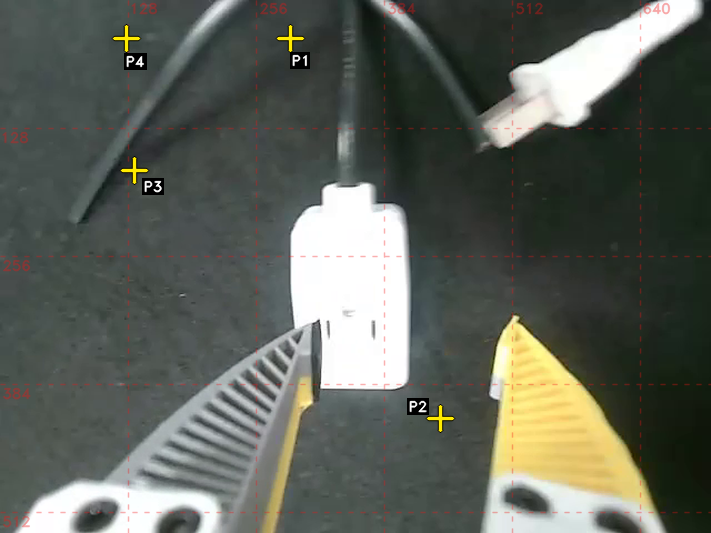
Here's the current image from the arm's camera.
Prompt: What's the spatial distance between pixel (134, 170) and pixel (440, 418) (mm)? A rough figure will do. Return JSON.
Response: {"answer_mm": 119}

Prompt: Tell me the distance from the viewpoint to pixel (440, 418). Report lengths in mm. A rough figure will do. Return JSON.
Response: {"answer_mm": 158}

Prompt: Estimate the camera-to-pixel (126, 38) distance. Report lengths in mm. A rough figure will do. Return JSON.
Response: {"answer_mm": 140}

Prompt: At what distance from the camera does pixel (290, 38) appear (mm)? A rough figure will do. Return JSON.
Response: {"answer_mm": 135}

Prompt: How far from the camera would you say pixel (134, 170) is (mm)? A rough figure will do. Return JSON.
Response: {"answer_mm": 149}

